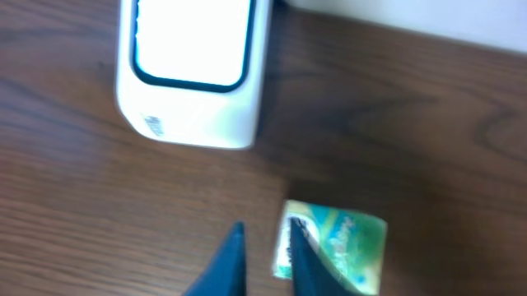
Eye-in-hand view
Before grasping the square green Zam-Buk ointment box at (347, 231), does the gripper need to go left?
no
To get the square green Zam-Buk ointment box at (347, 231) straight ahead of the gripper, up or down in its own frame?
down
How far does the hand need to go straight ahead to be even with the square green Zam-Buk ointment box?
around 6.9 cm
